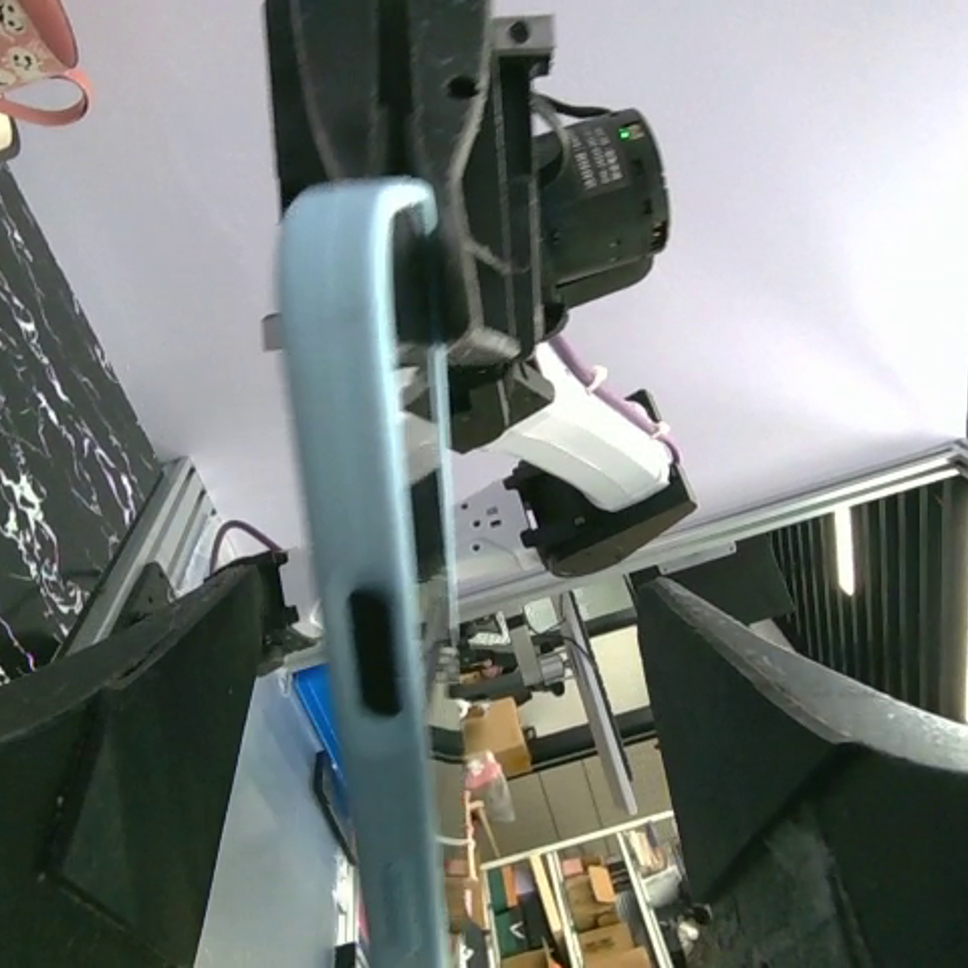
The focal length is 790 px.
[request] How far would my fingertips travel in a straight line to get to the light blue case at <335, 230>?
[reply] My estimate: 8.3 cm.
